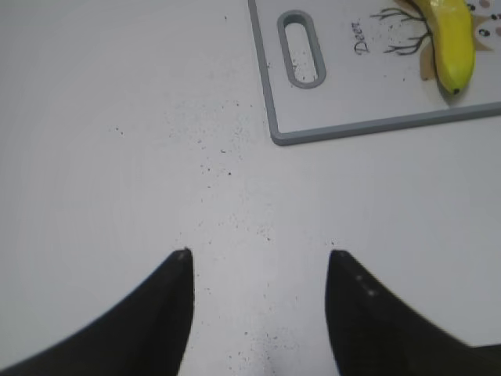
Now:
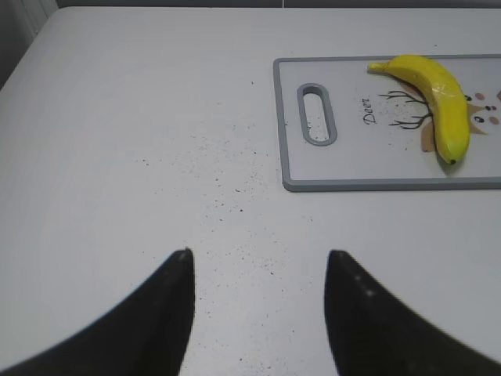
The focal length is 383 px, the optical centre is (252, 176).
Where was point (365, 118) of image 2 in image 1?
[356, 47]
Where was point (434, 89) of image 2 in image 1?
[433, 3]
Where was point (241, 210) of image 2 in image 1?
[229, 173]
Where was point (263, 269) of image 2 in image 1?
[259, 236]
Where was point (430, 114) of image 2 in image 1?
[428, 33]
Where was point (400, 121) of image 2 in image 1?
[395, 45]
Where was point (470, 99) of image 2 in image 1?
[473, 8]
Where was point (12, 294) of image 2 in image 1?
[5, 294]
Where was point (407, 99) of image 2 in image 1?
[402, 18]
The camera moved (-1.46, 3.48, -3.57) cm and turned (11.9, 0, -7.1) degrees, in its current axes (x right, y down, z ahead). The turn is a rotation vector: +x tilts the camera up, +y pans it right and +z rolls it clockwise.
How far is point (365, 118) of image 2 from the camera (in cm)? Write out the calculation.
Same point in image 1: (356, 47)
Lens distortion: small
With the camera's turn undone = (356, 47) rotated by (-11.9, 0, 7.1) degrees = (361, 144)
Parallax in y = 144 - 118 = 26 px
Pixels from centre = 144 - 176 = -32 px
Depth = (focal length * move down - pixels from centre * move ahead) / parallax = (383 * 3.48 - (-32) * (-3.57)) / 26 = (1332.84 - 114.24) / 26 = 1218.6 / 26 = 46.9 cm
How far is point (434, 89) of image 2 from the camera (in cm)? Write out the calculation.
Same point in image 1: (433, 3)
Lens distortion: small
With the camera's turn undone = (433, 3) rotated by (-11.9, 0, 7.1) degrees = (436, 113)
Parallax in y = 113 - 89 = 24 px
Pixels from centre = 113 - 176 = -63 px
Depth = (focal length * move down - pixels from centre * move ahead) / parallax = (383 * 3.48 - (-63) * (-3.57)) / 24 = (1332.84 - 224.91) / 24 = 1107.93 / 24 = 46.2 cm
